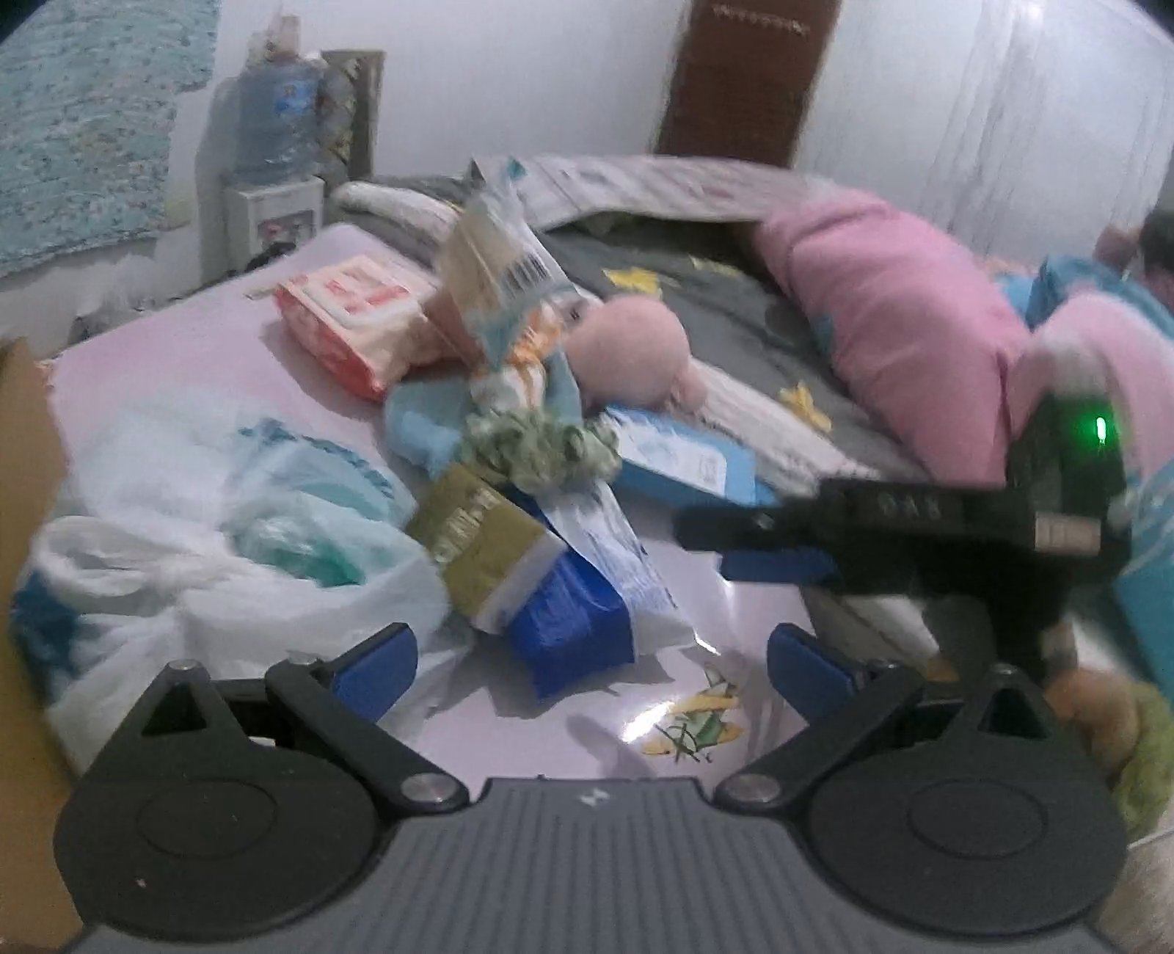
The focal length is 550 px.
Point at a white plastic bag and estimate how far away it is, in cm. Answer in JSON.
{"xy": [221, 544], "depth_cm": 17.7}
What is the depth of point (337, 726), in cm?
7.2
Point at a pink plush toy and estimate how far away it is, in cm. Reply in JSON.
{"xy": [632, 353], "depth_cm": 37.7}
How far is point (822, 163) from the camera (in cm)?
204.4
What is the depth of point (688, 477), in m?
0.35
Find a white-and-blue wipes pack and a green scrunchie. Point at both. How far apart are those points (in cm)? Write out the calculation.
White-and-blue wipes pack: at (588, 588), depth ≈ 25.5 cm
Green scrunchie: at (544, 445), depth ≈ 26.8 cm
Offset in the image plane ≈ 7.1 cm
Depth offset = 26.8 - 25.5 = 1.3 cm
Straight-line distance = √(offset in the image plane² + depth offset²) = √(7.1² + 1.3²) = 7.2 cm
